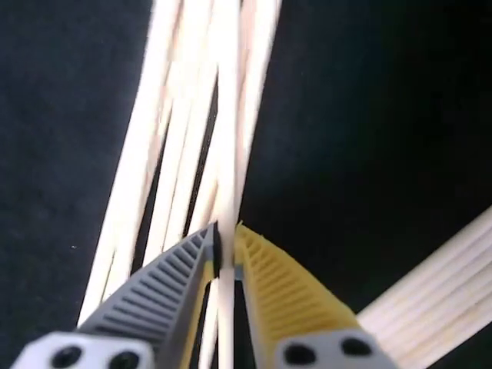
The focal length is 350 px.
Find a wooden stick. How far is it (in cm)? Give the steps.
Pixel: (131, 186)
Endpoints: (120, 160), (154, 168)
Apparent span = √((154 − 120)² + (168 − 160)²) = 35 px
Real span ≈ 1.1 cm
Distance = focal length × real span ÷ apparent span = 350 × 1.1 ÷ 35 = 11.0 cm
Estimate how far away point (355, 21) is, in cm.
9.9
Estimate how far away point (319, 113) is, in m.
0.108
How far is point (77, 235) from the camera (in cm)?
12.0
